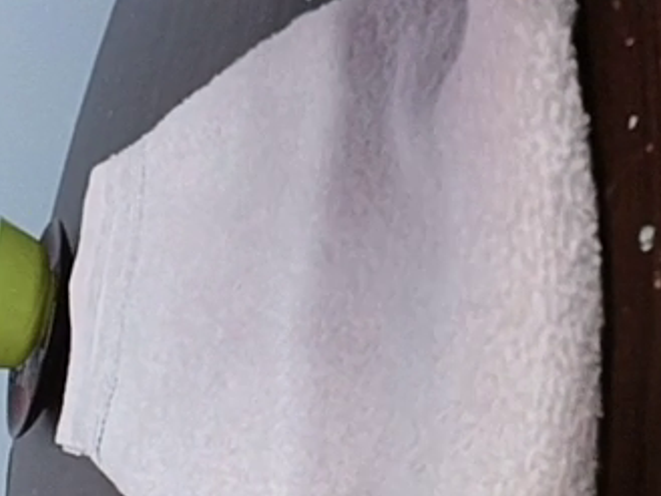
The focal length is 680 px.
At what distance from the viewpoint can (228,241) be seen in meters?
0.208

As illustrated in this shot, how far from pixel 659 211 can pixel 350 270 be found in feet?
0.234

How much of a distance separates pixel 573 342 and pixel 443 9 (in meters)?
0.083

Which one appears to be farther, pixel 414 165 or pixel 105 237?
pixel 105 237

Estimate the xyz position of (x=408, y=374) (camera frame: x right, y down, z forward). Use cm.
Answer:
(1.5, 2.4, 12.8)

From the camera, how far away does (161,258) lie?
250mm

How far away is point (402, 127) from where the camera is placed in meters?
0.148

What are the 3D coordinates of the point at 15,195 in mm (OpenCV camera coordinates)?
(-300, -47, 597)

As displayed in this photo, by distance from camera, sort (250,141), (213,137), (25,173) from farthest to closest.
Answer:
(25,173) → (213,137) → (250,141)

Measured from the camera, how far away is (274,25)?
262 mm

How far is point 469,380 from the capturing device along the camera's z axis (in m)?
0.111

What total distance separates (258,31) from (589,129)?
0.189 meters

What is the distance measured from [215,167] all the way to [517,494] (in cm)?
16.1

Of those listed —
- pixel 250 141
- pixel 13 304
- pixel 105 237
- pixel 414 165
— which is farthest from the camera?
pixel 13 304

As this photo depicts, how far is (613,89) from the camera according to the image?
0.115m

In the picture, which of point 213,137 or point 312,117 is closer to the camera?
point 312,117

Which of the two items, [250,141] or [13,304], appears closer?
[250,141]

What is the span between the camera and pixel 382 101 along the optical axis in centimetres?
15.7

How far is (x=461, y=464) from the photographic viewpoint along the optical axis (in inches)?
4.24

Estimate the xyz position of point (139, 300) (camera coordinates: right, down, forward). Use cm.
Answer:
(-7.6, 2.1, 26.2)

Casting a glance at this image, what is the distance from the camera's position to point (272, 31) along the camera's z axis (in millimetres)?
260

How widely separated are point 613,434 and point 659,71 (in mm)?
64

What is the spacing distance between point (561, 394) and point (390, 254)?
54mm
